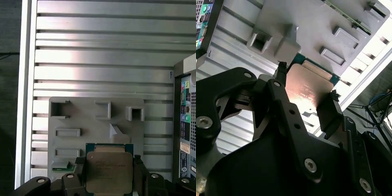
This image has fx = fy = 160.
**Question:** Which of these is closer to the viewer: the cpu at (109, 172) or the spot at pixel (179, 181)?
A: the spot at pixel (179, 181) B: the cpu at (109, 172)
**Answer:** A

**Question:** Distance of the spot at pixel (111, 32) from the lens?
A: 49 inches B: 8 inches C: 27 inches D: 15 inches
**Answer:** D

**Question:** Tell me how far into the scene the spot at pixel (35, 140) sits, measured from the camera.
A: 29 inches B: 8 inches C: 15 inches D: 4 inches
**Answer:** C

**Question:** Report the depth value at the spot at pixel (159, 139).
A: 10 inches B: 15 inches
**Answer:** B

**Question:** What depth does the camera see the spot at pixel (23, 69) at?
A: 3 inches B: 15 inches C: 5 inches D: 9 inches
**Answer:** B

